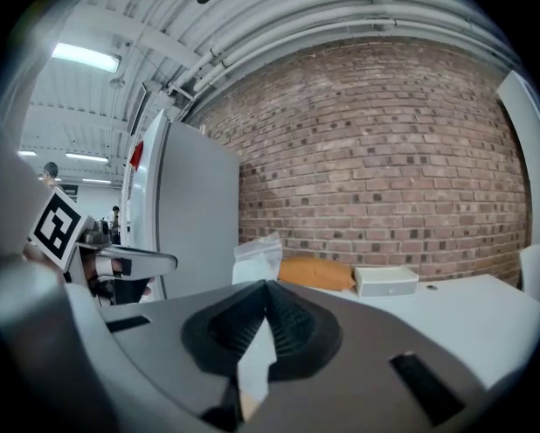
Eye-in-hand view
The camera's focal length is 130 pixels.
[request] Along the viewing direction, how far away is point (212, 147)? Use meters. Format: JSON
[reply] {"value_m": 0.648}
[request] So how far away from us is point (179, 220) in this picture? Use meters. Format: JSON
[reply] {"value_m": 0.503}
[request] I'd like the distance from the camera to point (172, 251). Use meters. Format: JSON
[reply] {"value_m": 0.469}
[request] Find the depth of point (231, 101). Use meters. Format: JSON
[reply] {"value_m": 1.046}
